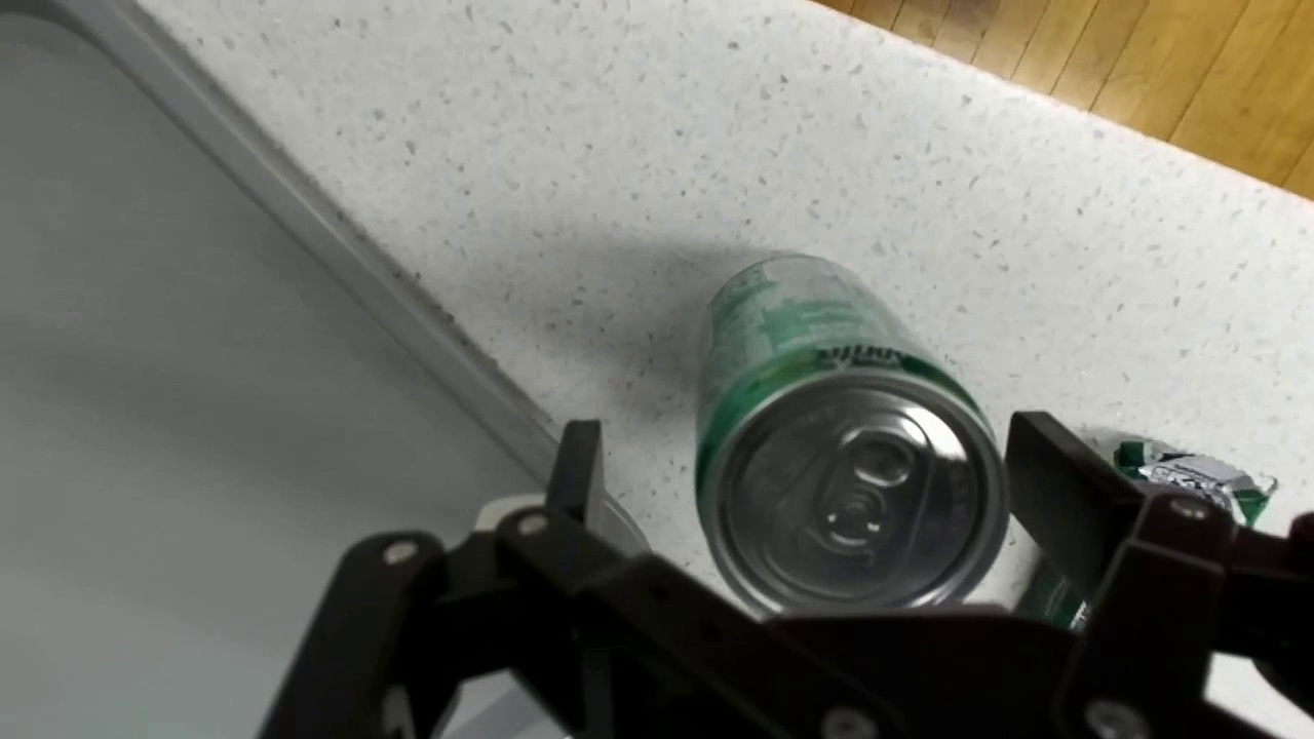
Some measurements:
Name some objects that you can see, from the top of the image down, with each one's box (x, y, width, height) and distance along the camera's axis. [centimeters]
gray metal sink: [0, 0, 554, 739], 24.4 cm
green soda can: [695, 256, 313, 357], 13.1 cm
green snack wrapper: [1014, 439, 263, 191], 24.6 cm

